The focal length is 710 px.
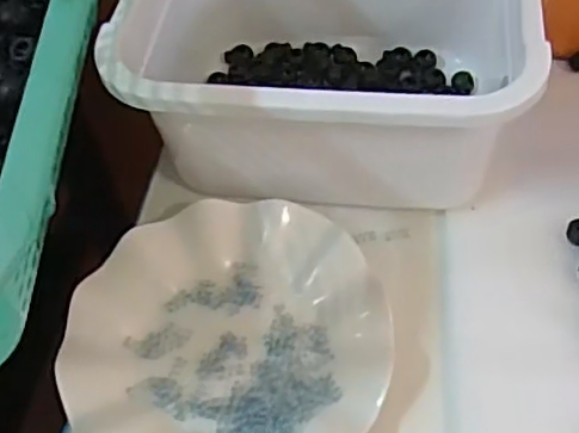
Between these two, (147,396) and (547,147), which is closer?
(147,396)

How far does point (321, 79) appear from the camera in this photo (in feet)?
1.73

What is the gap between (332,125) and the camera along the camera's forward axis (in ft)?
1.30

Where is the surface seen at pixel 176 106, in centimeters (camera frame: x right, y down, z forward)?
(-6.0, -5.8, 38.0)

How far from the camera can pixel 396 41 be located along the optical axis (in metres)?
0.54

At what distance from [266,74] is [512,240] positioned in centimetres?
22.0

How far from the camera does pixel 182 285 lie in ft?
1.46

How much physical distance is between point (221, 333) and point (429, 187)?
15.8 centimetres

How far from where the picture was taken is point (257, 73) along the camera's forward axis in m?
0.54

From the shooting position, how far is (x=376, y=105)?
0.38 metres

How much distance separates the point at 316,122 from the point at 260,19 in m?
0.19

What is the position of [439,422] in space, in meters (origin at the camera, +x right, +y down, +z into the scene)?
(0.084, 0.116, 0.394)

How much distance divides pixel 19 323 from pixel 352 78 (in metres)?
0.30

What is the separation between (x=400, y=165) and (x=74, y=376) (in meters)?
0.22

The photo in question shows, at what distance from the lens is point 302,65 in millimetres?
536

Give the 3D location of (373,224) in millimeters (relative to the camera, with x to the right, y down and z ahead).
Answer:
(56, 6, 472)

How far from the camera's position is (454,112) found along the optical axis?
37.1 centimetres

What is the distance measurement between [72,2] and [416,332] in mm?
265

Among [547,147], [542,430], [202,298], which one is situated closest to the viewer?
[542,430]

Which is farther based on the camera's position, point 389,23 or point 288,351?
point 389,23

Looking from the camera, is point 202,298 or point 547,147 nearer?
point 202,298

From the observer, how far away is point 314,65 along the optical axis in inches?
21.05

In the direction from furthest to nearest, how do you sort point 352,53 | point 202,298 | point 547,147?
point 352,53 → point 547,147 → point 202,298
